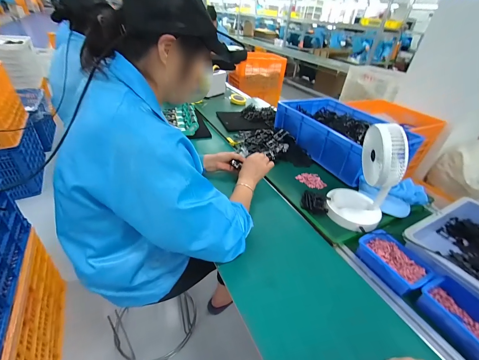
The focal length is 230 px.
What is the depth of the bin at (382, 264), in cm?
58.8
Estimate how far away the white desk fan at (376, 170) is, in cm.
65.6
